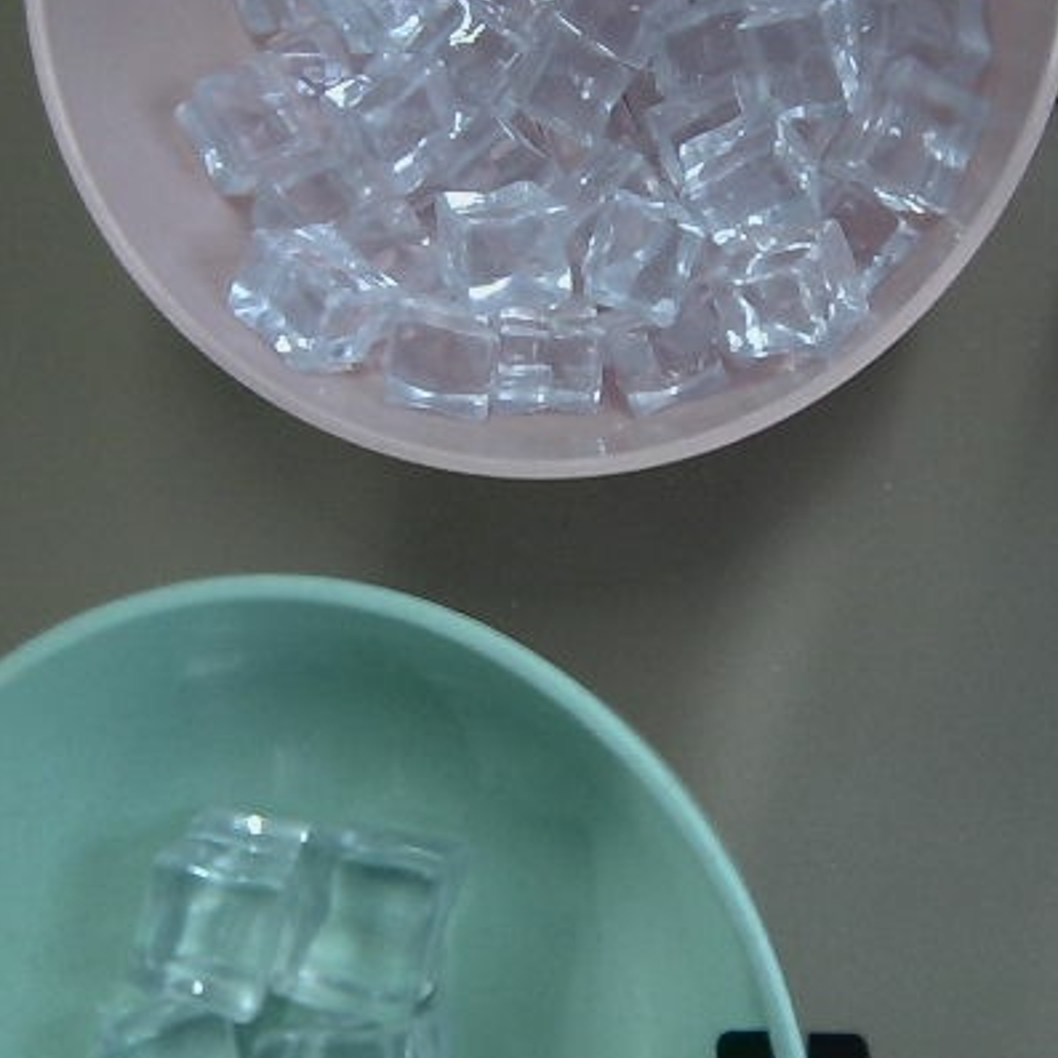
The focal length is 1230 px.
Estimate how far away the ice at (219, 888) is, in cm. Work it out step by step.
Actual size: about 2.6 cm
Opposite edges: (193, 1001), (237, 817)
Apparent size = sqrt((237 - 193)^2 + (1001 - 817)^2) = 189 px
Distance from the camera = focal length * actual size / apparent size = 1230 * 2.6 / 189 = 16.9 cm
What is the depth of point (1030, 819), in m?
0.325
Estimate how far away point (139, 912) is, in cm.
18.2
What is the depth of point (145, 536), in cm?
34.0
